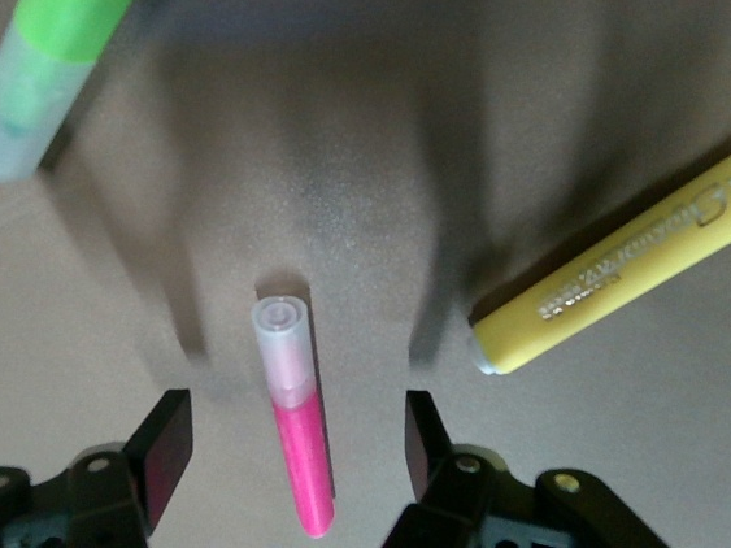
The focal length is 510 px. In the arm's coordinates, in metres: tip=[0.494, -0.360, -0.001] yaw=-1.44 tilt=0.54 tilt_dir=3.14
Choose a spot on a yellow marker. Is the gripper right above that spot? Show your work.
Yellow marker: pixel (623, 268)
Where the gripper would land: (297, 428)
Error right in the image ≈ 0.082 m
Error up in the image ≈ 0.071 m
Image right, in the arm's axes = (cos(yaw), sin(yaw)) = (cos(-1.44), sin(-1.44)) = (0.130, -0.991)
Image up, in the arm's axes = (-sin(yaw), cos(yaw)) = (0.991, 0.130)
Move = error right · image right + error up · image up = 0.082 · (0.130, -0.991) + 0.071 · (0.991, 0.130) = (0.081, -0.072) m
New position = tip + move = (0.494, -0.360) + (0.081, -0.072) = (0.575, -0.432) m
Length of the move = √(0.081² + (-0.072)²) = 0.108 m
Lined up (within 0.02 m)? 0.108 ≥ 0.02, so no
